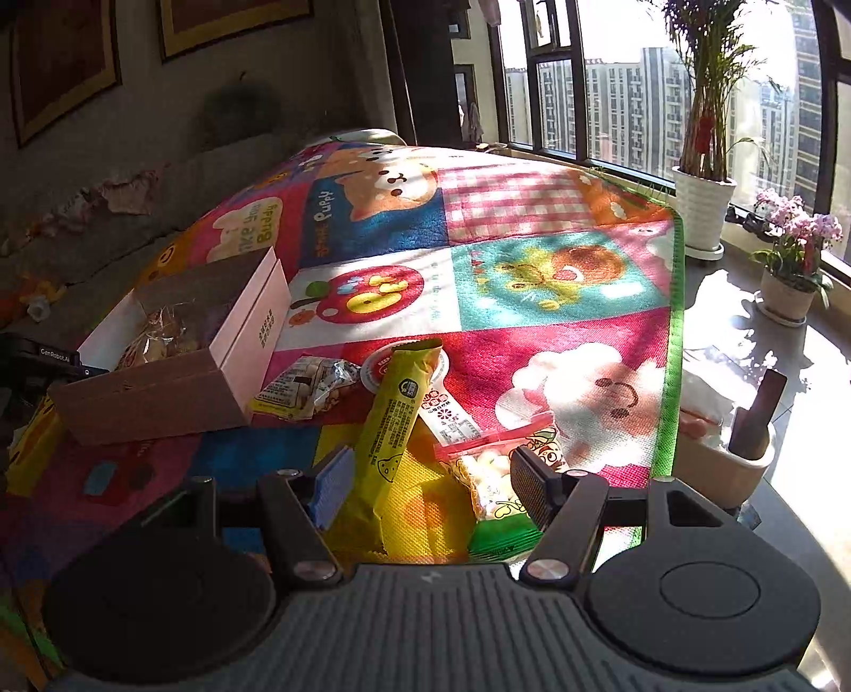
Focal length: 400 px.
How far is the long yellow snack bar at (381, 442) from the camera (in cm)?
22.6
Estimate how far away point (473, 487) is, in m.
0.193
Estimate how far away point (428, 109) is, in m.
1.192
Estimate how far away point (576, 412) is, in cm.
23.9
